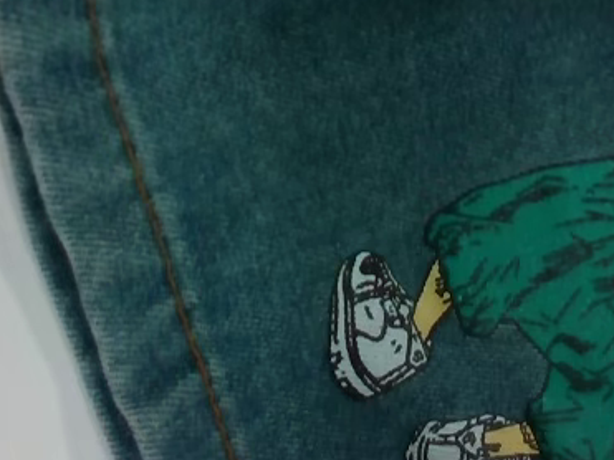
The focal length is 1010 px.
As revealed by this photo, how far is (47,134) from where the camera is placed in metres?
0.159

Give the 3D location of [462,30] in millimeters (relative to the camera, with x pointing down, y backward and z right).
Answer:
(-40, -200, 31)

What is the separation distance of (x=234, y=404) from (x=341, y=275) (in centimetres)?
3.1

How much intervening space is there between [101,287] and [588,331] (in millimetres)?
104

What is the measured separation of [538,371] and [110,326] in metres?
0.088

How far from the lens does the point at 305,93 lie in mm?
185

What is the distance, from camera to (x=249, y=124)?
18.0 cm

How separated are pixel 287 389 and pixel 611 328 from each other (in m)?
0.077

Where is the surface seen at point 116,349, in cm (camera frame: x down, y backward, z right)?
(2.0, -16.5, -3.1)

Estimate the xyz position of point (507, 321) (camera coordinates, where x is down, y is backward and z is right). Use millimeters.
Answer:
(18, -201, 40)

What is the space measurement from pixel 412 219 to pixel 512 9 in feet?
0.163

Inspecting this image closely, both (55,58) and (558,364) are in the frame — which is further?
(558,364)

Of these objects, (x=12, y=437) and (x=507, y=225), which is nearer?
(x=12, y=437)

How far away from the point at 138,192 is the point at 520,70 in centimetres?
8.6

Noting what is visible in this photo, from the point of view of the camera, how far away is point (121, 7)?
16.6 centimetres

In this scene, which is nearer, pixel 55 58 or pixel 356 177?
pixel 55 58

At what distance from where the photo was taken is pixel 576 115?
0.213 meters

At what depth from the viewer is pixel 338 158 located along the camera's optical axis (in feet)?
0.616

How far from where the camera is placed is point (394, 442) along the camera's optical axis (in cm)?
18.7

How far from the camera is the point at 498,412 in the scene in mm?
197

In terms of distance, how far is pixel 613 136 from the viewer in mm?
217
